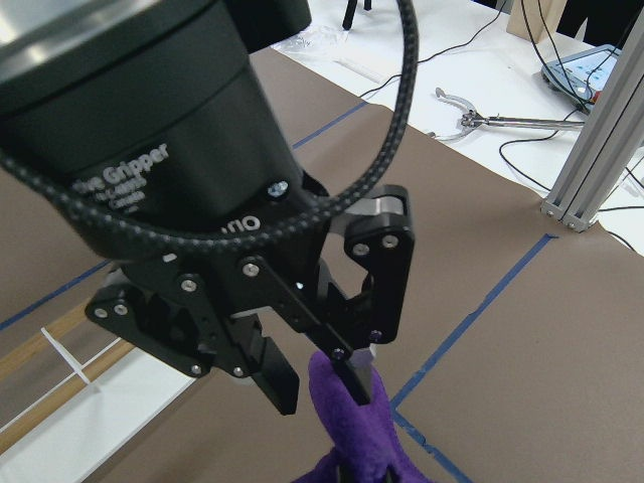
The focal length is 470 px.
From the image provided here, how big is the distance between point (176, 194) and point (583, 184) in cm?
60.0

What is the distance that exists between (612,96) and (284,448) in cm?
52.5

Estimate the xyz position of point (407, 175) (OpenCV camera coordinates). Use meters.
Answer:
(0.133, -0.102, 0.739)

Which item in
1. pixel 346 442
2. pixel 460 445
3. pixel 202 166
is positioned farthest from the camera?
pixel 460 445

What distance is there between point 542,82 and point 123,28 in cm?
115.3

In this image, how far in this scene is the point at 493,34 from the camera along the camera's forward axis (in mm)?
1216

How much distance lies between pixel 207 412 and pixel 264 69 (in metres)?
0.689

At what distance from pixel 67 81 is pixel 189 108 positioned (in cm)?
3.2

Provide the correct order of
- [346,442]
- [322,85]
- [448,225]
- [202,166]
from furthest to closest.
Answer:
[322,85] > [448,225] > [346,442] > [202,166]

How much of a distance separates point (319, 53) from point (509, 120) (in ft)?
1.569

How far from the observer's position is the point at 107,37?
12.0cm

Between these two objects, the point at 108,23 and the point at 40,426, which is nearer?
the point at 108,23

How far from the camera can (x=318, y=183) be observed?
0.588 feet

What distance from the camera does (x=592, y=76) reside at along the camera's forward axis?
1.039 m

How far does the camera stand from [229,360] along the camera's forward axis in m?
0.215

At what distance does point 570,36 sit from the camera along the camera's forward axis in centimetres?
132.7

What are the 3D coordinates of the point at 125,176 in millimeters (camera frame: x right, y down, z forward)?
(-61, -19, 143)

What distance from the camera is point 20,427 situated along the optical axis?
429 mm

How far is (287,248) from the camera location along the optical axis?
176 mm

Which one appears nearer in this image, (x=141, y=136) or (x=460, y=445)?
(x=141, y=136)

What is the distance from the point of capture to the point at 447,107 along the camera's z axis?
3.353ft

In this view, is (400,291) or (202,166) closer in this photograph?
(202,166)

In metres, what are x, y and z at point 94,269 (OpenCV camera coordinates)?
(-0.313, 0.040, 0.635)
